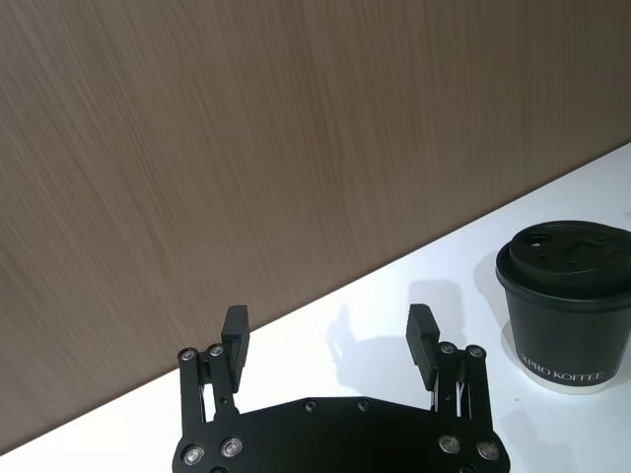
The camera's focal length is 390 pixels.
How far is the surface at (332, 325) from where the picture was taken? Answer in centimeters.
Roughly 40.9 cm.
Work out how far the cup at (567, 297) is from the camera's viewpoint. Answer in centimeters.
It's about 22.7 cm away.
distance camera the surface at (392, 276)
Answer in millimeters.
That's 459 mm.
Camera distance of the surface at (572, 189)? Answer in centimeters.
Roughly 53.2 cm from the viewpoint.
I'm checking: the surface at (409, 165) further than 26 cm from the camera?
Yes
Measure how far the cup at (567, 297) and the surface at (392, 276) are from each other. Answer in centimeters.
About 23.9 cm, straight-line.
